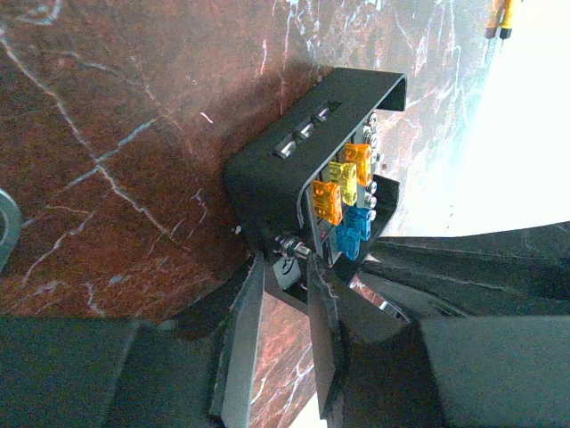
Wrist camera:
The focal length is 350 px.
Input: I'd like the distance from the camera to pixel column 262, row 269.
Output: roughly 14.5 cm
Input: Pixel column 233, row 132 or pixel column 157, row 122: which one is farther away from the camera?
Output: pixel column 233, row 132
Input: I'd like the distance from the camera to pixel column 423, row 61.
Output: roughly 26.2 cm
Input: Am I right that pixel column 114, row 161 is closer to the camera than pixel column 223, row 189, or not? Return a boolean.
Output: true
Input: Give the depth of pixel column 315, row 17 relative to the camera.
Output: roughly 13.7 cm
